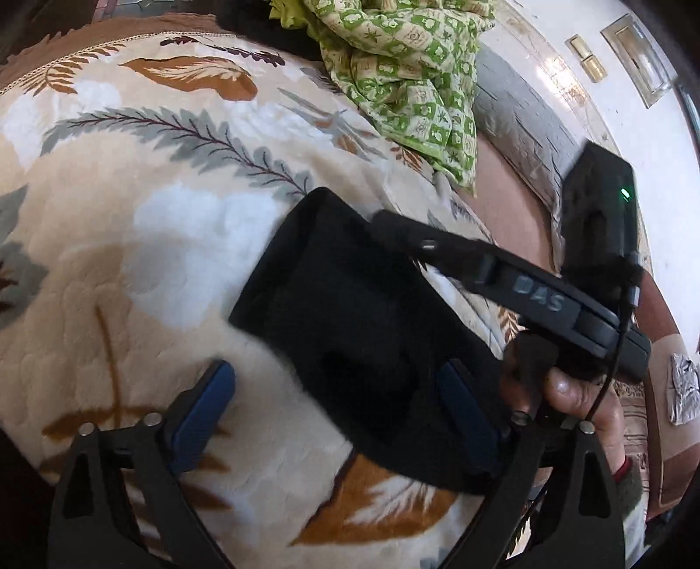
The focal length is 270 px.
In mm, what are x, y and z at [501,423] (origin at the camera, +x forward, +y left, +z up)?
(65, -52, -43)

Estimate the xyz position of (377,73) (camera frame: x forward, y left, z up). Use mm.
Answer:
(343, -68, 356)

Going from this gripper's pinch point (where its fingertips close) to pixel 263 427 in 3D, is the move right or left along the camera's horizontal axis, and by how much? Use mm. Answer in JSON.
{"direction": "left", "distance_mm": 33}

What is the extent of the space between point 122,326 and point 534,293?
16.3cm

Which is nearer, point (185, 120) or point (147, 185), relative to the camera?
point (147, 185)

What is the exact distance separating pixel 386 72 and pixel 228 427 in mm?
497

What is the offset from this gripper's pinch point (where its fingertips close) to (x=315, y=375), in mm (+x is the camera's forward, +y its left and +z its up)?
(4, 11, -11)

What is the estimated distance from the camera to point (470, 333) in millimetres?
245

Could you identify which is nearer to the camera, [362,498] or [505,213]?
[362,498]

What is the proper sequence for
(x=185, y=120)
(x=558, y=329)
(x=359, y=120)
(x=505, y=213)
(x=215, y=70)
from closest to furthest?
(x=558, y=329)
(x=185, y=120)
(x=215, y=70)
(x=359, y=120)
(x=505, y=213)

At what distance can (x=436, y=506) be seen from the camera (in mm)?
136

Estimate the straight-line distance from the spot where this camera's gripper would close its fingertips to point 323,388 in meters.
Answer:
0.020

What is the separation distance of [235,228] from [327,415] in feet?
0.370

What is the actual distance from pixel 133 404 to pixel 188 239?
8.3 centimetres

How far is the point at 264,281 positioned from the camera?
136mm

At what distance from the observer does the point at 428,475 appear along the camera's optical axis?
144 mm

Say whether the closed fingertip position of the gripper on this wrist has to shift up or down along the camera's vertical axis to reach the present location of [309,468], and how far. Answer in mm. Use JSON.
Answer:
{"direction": "down", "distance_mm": 54}

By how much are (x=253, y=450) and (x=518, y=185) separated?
70.9cm

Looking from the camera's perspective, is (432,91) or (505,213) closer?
(432,91)

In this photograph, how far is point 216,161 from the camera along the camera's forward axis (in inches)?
6.03

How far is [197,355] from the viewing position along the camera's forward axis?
10.3 cm

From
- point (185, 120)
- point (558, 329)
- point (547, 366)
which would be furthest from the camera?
point (185, 120)

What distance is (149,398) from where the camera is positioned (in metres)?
0.083

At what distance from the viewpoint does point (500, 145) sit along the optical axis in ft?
1.538

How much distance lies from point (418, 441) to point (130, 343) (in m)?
0.174

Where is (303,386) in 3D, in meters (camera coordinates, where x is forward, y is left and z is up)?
(0.129, 0.017, -0.050)

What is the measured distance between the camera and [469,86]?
1.279ft
